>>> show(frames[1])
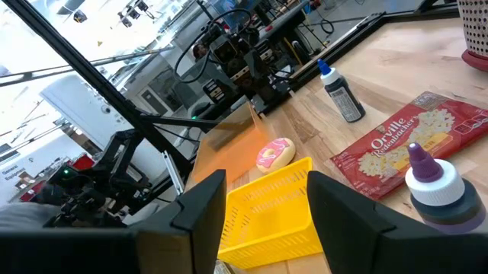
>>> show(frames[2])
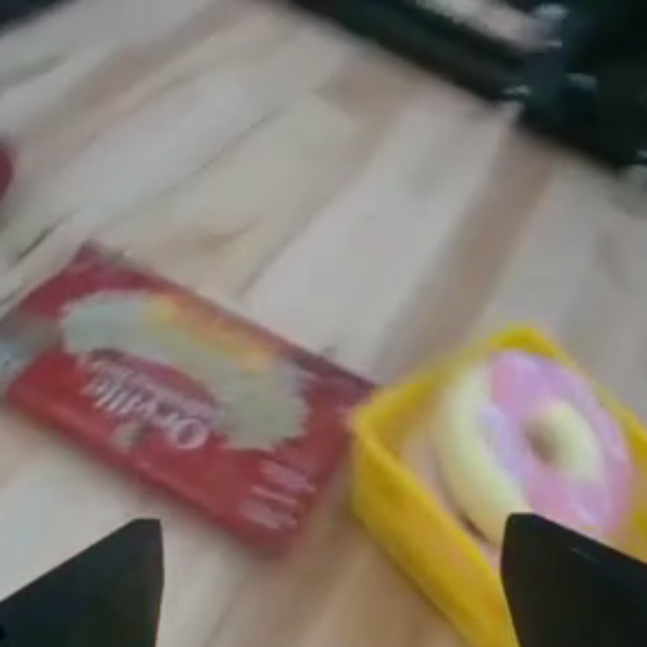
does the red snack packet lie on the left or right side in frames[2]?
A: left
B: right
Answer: A: left
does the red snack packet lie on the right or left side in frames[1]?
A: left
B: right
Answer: B: right
